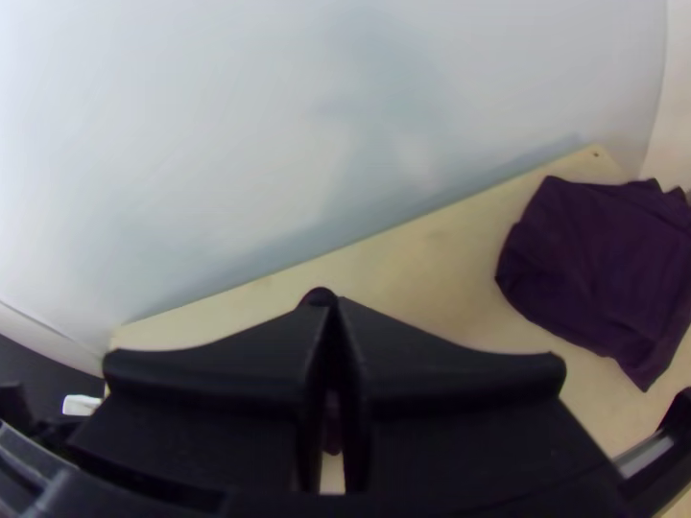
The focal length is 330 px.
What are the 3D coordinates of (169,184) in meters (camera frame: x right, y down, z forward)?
(-0.258, -0.103, 0.424)

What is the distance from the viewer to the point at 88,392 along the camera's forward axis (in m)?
1.289

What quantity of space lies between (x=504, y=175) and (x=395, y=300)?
0.952 feet

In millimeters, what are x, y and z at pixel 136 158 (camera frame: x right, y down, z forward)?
(-289, -131, 374)

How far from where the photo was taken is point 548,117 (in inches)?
16.33

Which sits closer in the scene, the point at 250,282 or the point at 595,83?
the point at 595,83

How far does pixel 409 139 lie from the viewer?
426mm

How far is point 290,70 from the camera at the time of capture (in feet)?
1.047

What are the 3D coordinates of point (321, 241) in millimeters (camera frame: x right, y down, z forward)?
(-43, -31, 579)

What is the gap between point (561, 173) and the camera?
39.5cm

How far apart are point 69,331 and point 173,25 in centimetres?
110.0

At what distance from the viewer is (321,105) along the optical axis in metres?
0.364

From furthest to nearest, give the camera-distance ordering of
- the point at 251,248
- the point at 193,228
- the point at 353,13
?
the point at 251,248
the point at 193,228
the point at 353,13

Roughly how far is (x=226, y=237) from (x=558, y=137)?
59.9 cm

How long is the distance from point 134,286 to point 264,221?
37.7cm

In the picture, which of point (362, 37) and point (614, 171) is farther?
point (614, 171)

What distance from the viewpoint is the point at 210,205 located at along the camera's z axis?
0.473 meters

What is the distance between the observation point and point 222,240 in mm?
544

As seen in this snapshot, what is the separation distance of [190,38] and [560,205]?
0.468m

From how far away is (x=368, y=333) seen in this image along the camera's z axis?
0.067m

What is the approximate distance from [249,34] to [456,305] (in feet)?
1.317

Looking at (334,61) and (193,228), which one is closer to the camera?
(334,61)

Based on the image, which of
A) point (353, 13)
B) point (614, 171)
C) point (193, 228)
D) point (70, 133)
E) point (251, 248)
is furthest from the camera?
point (251, 248)
